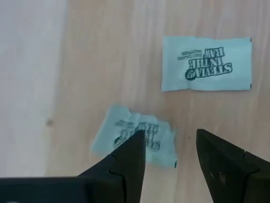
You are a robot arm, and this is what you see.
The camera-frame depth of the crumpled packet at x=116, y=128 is 129 millimeters.
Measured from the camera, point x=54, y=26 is 135 millimeters away.
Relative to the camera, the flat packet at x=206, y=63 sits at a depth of 119 millimeters.
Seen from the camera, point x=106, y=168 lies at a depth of 63 millimeters.
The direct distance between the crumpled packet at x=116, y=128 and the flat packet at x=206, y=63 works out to 76 millimeters.
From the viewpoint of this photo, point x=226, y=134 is 121 millimeters away.
